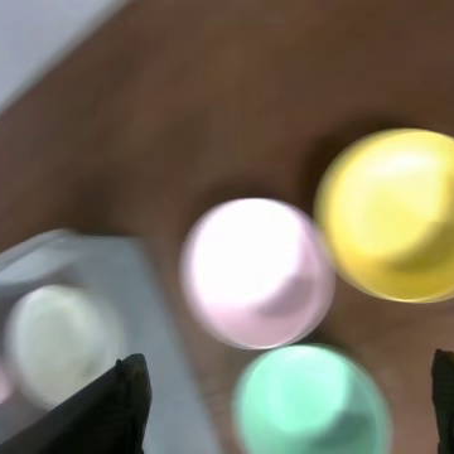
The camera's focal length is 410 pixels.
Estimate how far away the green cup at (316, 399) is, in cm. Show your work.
Physical span ≈ 12.3 cm
Endpoints: (235, 399), (384, 399)
Span in pixels = 384 − 235 = 149 px
Distance from the camera = focal length × physical span / span in pixels = 410 × 12.3 / 149 = 33.8 cm
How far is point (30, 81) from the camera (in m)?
0.469
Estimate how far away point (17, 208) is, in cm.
48.2
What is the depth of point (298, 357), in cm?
36.0
